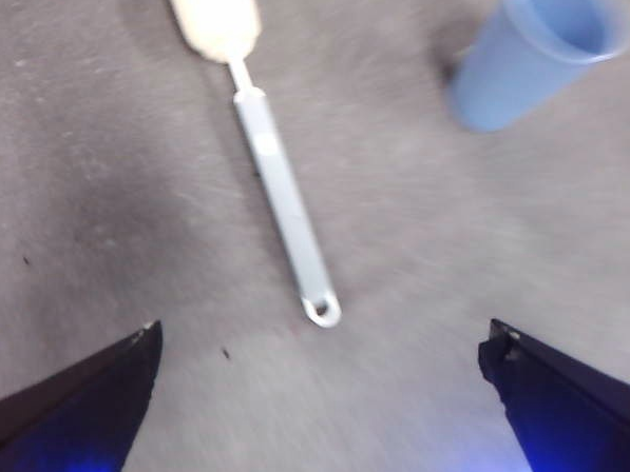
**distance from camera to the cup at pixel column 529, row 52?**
29.5 cm

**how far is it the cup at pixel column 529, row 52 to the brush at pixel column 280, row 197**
17.9 cm

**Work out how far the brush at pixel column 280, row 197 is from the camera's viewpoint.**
31.5 cm

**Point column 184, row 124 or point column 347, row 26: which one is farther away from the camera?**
Point column 347, row 26

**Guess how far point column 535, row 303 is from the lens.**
34.2 cm

